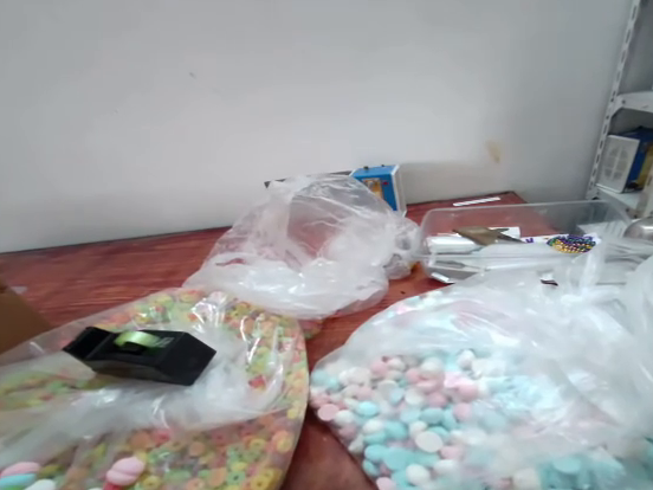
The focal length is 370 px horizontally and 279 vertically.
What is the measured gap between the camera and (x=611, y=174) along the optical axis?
0.972m

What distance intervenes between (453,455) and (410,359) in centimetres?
15.6

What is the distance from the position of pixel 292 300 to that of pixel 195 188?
0.863m

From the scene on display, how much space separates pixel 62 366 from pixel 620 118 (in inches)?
53.46

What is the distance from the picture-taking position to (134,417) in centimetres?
40.1

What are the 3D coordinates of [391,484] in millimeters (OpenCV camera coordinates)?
(63, 323, 333)

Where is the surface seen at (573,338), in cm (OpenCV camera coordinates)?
(26.0, 12.9, 34.2)

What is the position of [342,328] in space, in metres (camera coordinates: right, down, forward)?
(0.029, 0.199, 0.649)

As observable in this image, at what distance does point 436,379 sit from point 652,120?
3.597 ft

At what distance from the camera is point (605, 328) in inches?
13.00

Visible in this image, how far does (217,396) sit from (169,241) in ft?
2.949

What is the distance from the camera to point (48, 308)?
3.022 feet

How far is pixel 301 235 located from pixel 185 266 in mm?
438

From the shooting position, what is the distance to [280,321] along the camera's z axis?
53.2 centimetres

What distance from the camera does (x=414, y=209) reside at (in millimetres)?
1146

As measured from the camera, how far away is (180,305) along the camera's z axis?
1.992 feet

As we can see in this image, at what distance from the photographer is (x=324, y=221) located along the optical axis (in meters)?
0.723

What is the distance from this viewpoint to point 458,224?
889mm
